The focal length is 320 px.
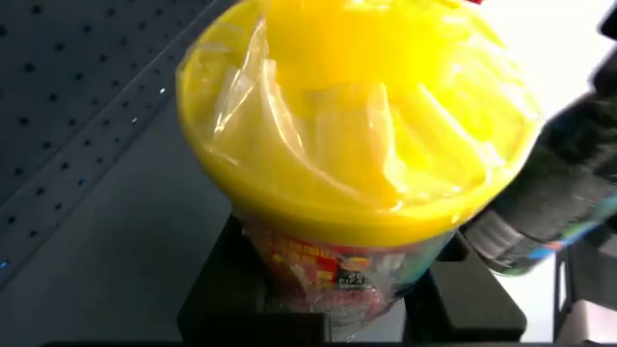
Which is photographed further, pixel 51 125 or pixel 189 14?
pixel 189 14

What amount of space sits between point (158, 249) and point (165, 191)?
0.056 metres

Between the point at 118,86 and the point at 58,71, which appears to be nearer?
the point at 58,71

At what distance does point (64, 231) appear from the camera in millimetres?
260

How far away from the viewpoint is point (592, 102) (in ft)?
0.560

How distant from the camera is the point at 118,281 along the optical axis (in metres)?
0.244

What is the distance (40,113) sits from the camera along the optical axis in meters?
0.223

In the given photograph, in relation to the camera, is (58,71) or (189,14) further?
(189,14)

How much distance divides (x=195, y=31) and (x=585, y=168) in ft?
1.264

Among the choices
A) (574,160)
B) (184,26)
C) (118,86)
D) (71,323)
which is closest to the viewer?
(574,160)

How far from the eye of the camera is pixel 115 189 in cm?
28.8

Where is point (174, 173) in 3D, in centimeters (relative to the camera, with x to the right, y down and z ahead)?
(-12.7, -0.6, 30.4)

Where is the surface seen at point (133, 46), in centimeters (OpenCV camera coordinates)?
(-15.9, -12.2, 28.8)

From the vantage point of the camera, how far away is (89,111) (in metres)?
0.260

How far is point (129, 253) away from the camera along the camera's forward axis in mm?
257

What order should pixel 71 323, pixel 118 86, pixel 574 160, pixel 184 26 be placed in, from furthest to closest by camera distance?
pixel 184 26, pixel 118 86, pixel 71 323, pixel 574 160

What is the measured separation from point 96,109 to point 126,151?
0.056 metres

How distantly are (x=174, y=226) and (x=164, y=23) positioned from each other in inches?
8.11

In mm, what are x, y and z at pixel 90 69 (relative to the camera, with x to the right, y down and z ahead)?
(-173, -88, 251)

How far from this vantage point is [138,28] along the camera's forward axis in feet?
0.943

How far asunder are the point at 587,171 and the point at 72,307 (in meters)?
0.348

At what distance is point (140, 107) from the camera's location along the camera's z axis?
316 millimetres
